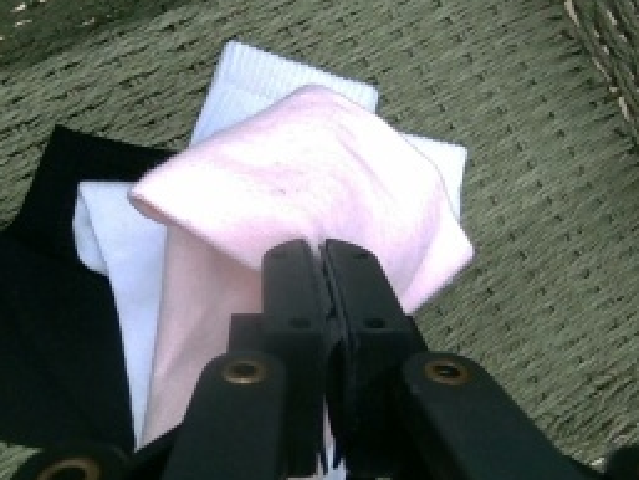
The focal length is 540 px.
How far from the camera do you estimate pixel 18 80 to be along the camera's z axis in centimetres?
20.8

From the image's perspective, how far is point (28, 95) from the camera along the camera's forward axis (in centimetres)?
20.8

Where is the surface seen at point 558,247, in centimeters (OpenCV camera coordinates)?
(11.2, 0.4, 26.9)

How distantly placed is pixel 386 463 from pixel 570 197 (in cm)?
23.0

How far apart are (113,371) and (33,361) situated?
1.13 inches

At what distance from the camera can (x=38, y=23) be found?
0.207 m

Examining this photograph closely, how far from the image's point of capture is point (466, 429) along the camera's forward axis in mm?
63

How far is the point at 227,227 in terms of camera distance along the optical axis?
0.130 m

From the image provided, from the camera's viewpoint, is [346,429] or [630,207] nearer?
[346,429]

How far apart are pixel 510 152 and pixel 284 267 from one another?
0.658 feet

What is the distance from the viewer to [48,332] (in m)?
0.184

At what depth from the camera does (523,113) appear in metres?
0.277

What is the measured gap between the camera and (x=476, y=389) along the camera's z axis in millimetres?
70

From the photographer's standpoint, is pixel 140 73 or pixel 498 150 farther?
pixel 498 150

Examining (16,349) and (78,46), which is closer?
(16,349)

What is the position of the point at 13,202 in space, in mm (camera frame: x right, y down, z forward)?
(-120, -15, 200)

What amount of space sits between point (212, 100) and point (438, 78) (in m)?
0.112

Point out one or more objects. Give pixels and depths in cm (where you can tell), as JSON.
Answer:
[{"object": "pink sock", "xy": [309, 177]}, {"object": "white sock", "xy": [120, 249], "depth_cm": 18.8}]
